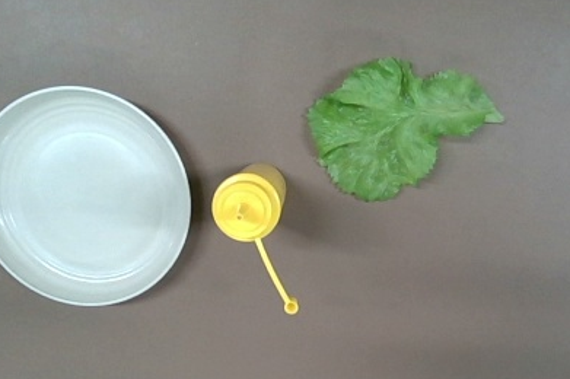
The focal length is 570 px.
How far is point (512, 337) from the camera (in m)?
0.563
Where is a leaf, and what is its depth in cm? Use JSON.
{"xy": [381, 127], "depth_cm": 50.5}
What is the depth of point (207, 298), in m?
0.553
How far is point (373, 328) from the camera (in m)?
0.561
